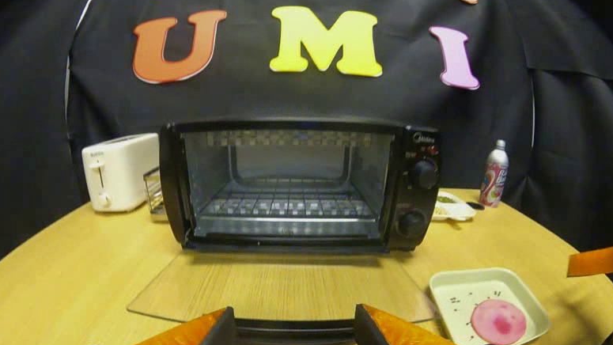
The black electric oven at (301, 186) or the white square plate at (463, 289): which one is farther away from the camera? Answer in a sentence.
Comparing the white square plate at (463, 289) and the black electric oven at (301, 186), the more distant object is the black electric oven.
Need the farther of the white toaster at (118, 172) and pixel (208, 61) from the camera. Answer in a sentence.
Seen from the camera, of the white toaster at (118, 172) and pixel (208, 61) the further one is pixel (208, 61).
Can you tell me whether pixel (193, 89) or pixel (90, 149) is closer to the camera? Answer in a sentence.
From the camera's viewpoint, the closer of pixel (193, 89) and pixel (90, 149) is pixel (90, 149).
